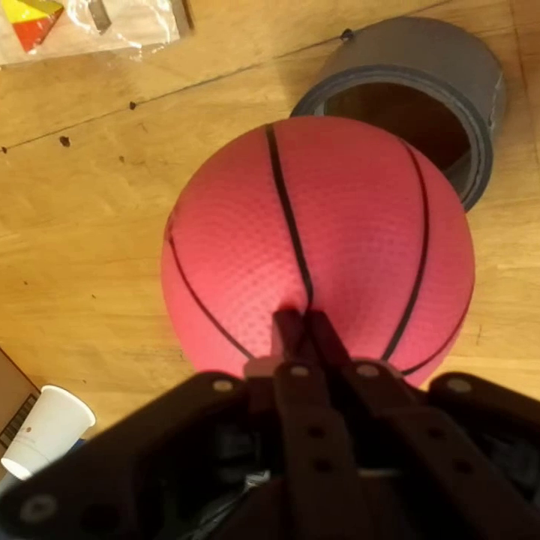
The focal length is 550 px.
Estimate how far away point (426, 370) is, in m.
0.181
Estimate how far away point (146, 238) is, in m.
0.437
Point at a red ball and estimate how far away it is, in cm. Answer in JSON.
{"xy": [318, 220], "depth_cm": 16.5}
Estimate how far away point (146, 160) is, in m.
0.380
